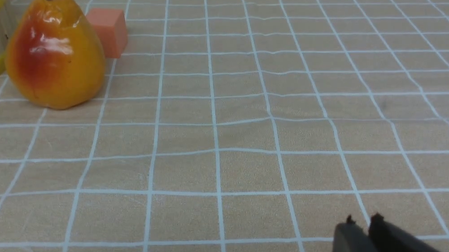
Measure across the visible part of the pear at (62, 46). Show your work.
True span ≈ 7.8 cm
Edge pixels: (10, 80), (92, 28)
Span in the image = √((92 - 10)² + (80 - 28)²) = 97 px
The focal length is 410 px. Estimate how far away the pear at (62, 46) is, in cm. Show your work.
Distance from the camera = focal length · true span / span in the image = 410 · 7.8 / 97 = 33.0 cm
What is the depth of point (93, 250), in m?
0.251
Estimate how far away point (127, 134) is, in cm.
33.0
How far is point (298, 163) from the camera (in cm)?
30.8
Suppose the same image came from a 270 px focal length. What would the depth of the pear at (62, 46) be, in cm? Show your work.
Distance from the camera = focal length · true span / span in the image = 270 · 7.8 / 97 = 21.7 cm
